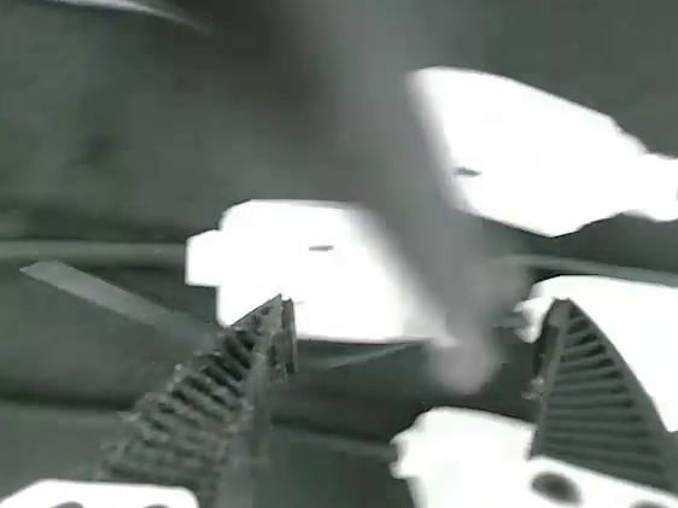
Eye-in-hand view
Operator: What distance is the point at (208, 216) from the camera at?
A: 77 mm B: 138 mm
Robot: B
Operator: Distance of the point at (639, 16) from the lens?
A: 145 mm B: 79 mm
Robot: A
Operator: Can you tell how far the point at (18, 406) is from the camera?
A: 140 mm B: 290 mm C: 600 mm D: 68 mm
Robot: A
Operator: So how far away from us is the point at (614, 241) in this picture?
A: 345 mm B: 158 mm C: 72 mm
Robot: B
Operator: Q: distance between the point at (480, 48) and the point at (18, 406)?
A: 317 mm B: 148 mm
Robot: B
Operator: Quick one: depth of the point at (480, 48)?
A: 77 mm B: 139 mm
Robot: B
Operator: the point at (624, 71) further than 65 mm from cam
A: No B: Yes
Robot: B
